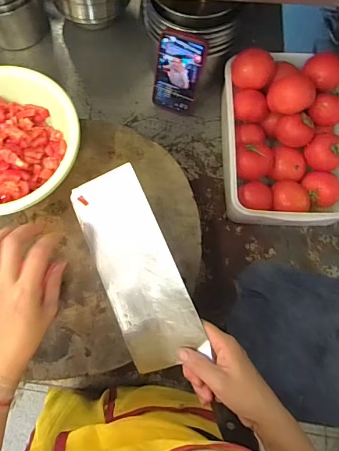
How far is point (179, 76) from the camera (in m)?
0.649
